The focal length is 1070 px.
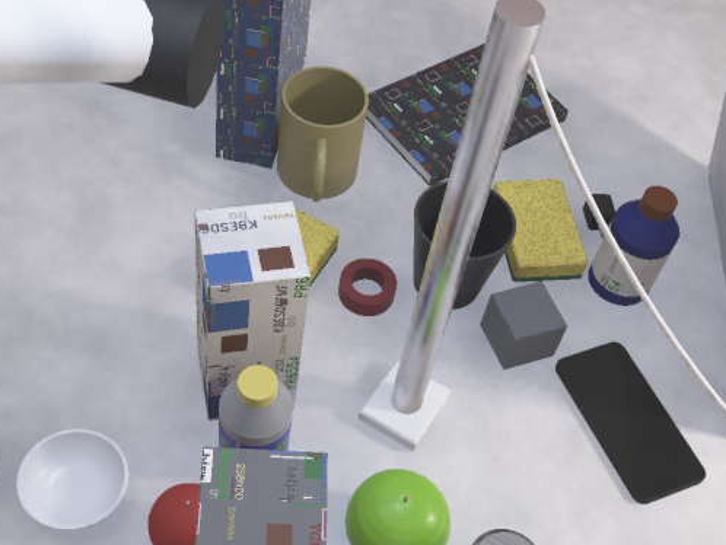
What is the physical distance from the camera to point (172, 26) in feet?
2.313

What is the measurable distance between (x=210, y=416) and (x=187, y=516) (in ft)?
0.399

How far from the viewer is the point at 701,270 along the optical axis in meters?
1.062

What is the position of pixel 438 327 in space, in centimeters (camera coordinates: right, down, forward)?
(5.6, 4.1, 80.5)

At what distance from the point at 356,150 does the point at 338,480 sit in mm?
326

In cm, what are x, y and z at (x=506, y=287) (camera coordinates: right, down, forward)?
(13.6, 1.5, 102.2)

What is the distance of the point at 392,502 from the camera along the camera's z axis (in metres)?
0.795

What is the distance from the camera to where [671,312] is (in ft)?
3.367

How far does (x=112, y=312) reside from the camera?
95.4cm

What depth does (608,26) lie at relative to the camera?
49.98 inches

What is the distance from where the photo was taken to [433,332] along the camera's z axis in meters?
0.810

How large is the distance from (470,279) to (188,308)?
0.254m

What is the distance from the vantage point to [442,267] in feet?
2.448

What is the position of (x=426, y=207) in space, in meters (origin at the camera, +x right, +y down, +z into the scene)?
(0.057, -0.058, 0.969)

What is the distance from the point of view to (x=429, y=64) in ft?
3.924
